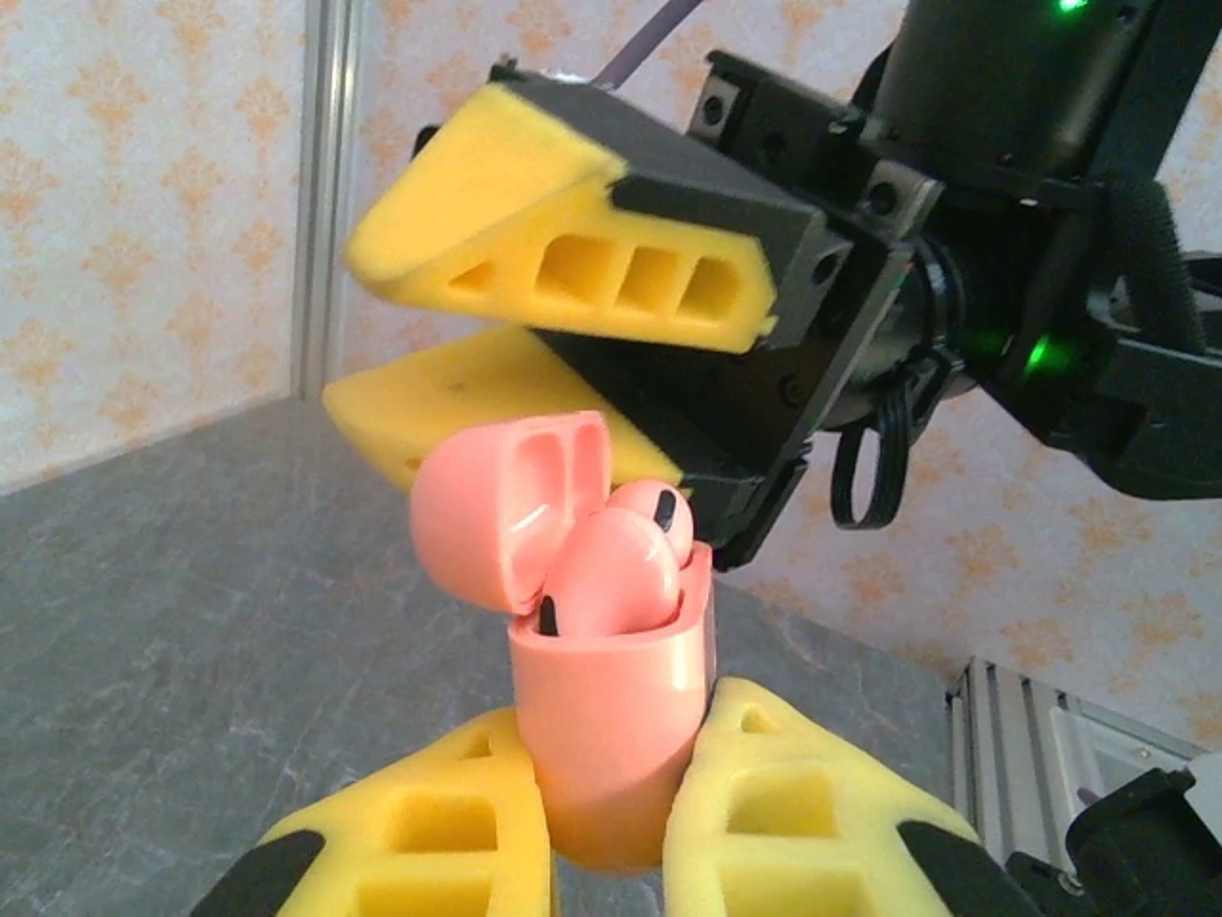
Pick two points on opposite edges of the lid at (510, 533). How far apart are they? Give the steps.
Actual size ≈ 2.0 cm
Endpoints: (510, 421), (510, 612)
Apparent size = 612 − 421 = 191 px
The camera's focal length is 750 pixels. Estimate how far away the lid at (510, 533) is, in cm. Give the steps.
Distance from the camera = focal length × actual size ÷ apparent size = 750 × 2.0 ÷ 191 = 7.9 cm
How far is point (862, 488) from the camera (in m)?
0.653
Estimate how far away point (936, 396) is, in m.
0.188
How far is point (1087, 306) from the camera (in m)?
0.197
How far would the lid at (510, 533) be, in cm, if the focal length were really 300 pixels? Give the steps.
Distance from the camera = focal length × actual size ÷ apparent size = 300 × 2.0 ÷ 191 = 3.1 cm
